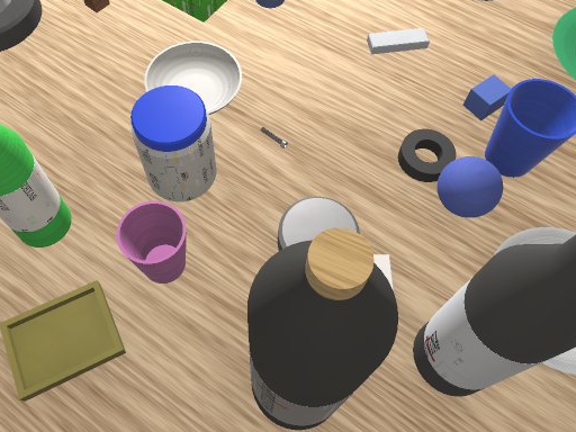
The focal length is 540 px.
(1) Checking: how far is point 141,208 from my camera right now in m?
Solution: Roughly 0.512 m.
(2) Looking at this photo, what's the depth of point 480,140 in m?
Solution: I'd estimate 0.663 m.
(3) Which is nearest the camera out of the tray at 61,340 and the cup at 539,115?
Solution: It looks like the tray is nearer.
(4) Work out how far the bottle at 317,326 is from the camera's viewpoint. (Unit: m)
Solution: I'd estimate 0.271 m.
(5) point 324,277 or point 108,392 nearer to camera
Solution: Point 324,277 is closer to the camera.
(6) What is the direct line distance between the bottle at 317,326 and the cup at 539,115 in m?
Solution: The distance is about 0.471 m.
